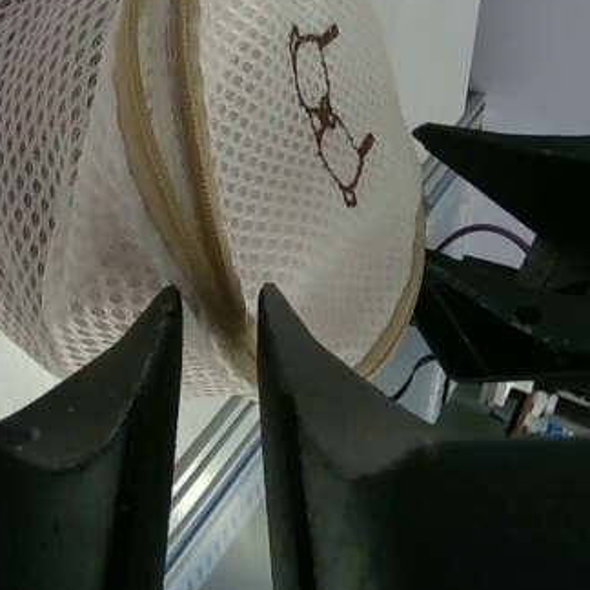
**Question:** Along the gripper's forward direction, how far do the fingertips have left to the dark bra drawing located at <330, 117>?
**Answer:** 7.1 centimetres.

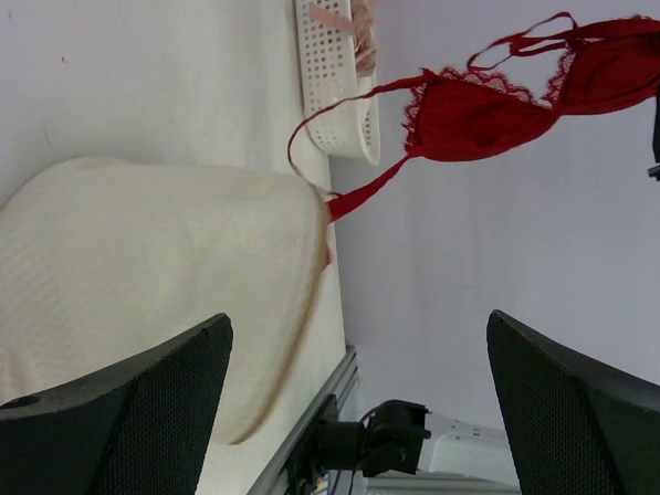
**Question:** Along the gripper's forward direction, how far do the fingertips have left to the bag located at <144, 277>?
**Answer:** 4.5 centimetres.

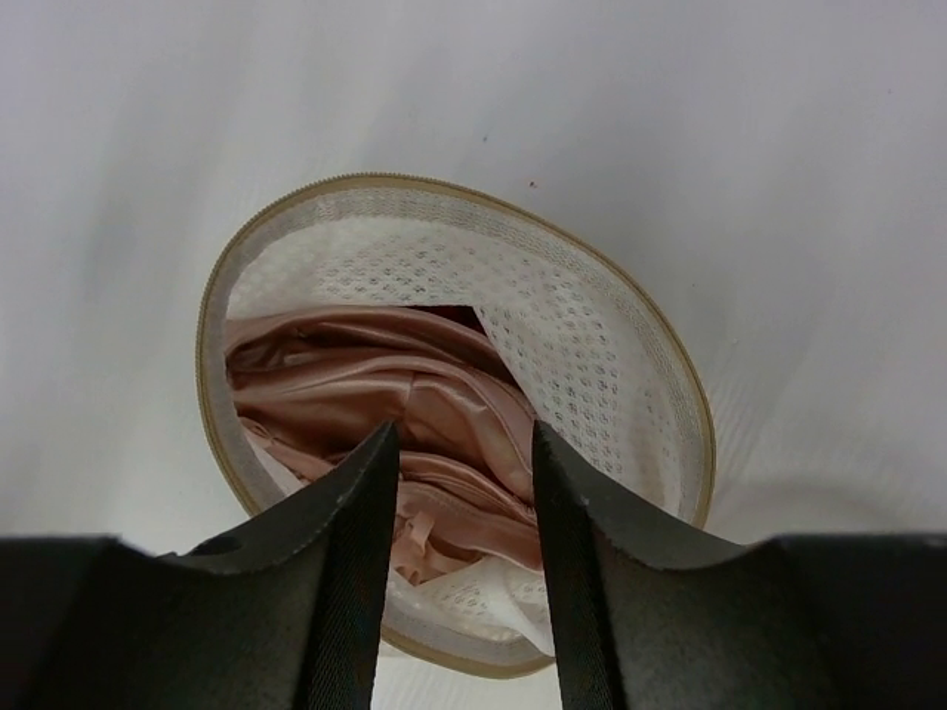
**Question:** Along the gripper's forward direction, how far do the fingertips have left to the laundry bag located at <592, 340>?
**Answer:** 3.3 centimetres.

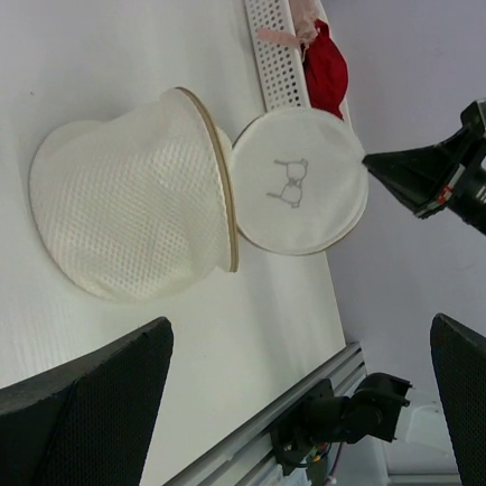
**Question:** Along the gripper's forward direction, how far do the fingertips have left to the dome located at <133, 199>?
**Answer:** 16.6 centimetres.

